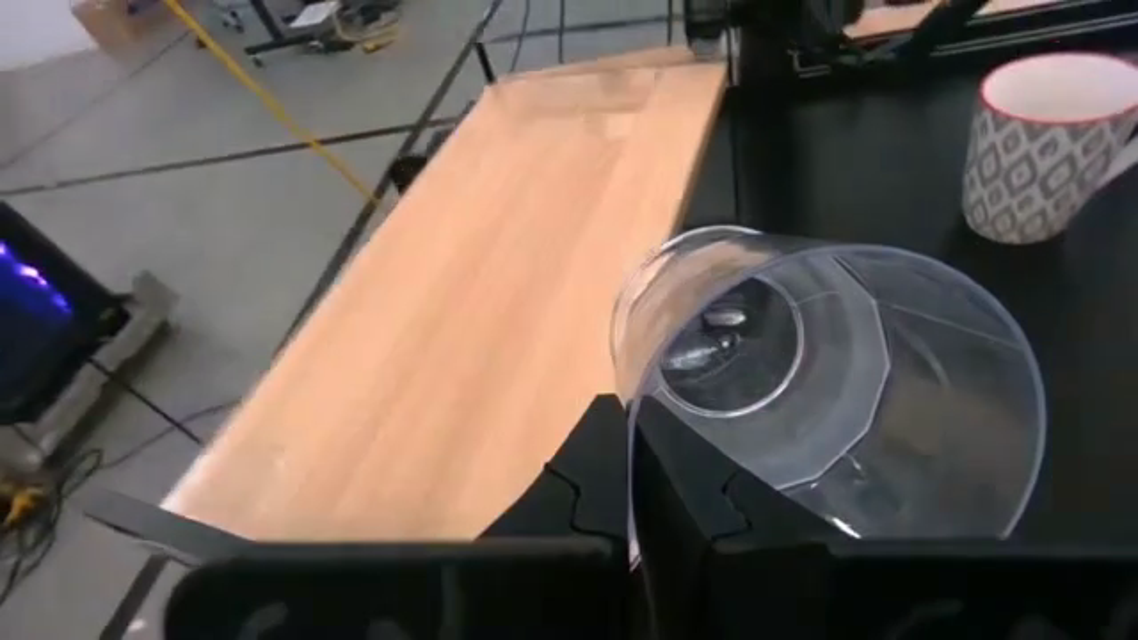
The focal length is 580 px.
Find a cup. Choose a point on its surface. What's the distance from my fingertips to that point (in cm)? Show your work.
Where the fingertips would meet: pixel (627, 426), depth ≈ 11.0 cm
Cup: pixel (1057, 112), depth ≈ 34.9 cm
Ahead = object depth − fingertip depth = 34.9 − 11.0 = 23.9 cm
Right of the fingertips ≈ 28.7 cm
Down from the fingertips ≈ -15.0 cm
Distance = √(ahead² + right² + down²) = √(23.9² + 28.7² + (-15.0)²) = 40.2 cm
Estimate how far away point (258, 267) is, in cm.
226.3
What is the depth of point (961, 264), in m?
0.422
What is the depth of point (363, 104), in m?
3.096
